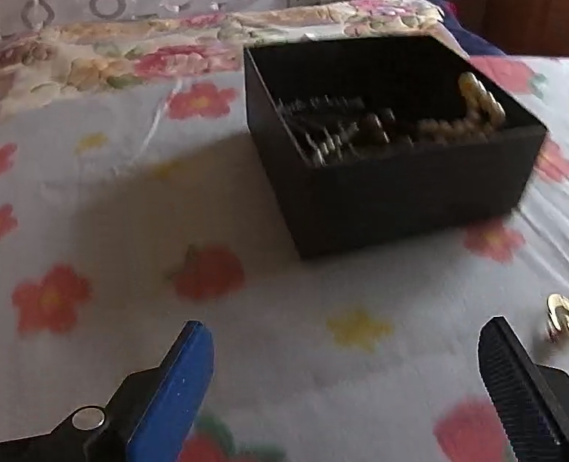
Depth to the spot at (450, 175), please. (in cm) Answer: 19.3
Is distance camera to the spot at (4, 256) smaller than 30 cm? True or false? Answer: true
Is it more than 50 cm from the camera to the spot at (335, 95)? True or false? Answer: false
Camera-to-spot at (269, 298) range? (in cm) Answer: 19.6
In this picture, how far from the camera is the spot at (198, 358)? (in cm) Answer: 10.9
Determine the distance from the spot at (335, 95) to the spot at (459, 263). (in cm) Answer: 14.0
